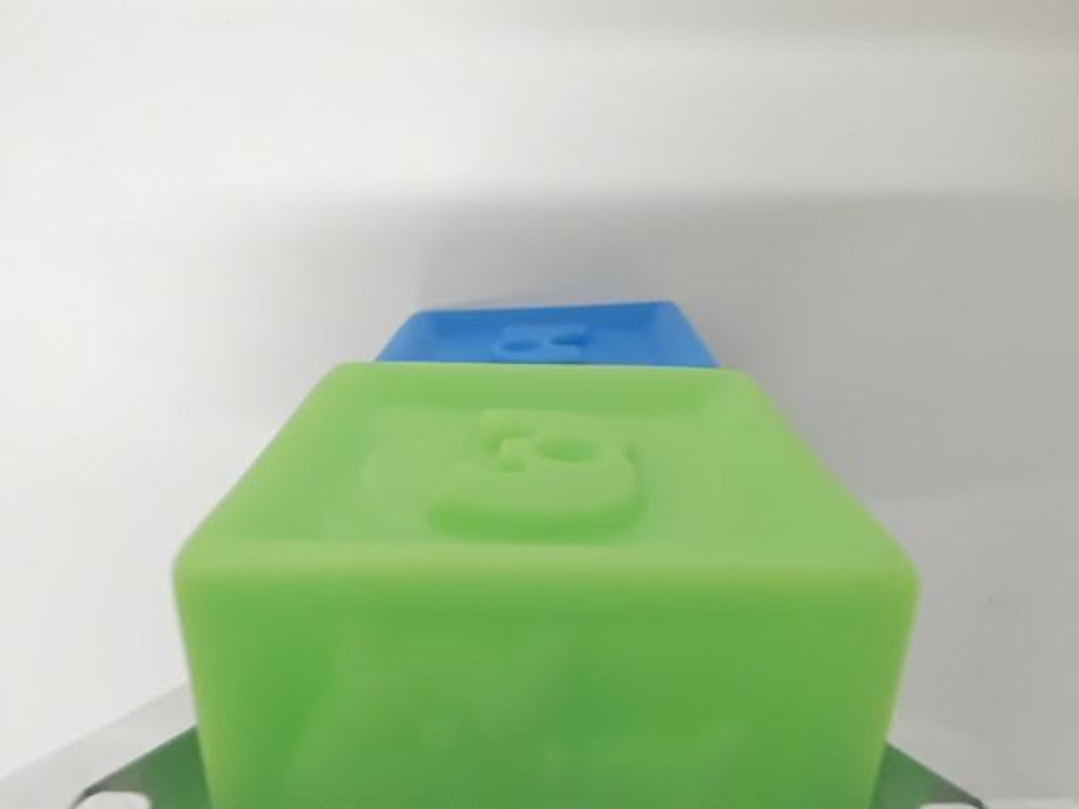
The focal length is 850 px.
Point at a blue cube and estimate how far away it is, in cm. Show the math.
Position in the image: (612, 332)
Opposite edges: (400, 329), (695, 334)
Apparent span = sqrt((695 - 400)**2 + (334 - 329)**2) = 295 px
True span ~ 5.6 cm
Distance from the camera = focal length * true span / apparent span = 850 * 5.6 / 295 = 16.1 cm
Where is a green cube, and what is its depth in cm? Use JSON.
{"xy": [489, 585], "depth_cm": 7.3}
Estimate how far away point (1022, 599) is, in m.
0.191
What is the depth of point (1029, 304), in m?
0.173
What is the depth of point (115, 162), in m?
0.166
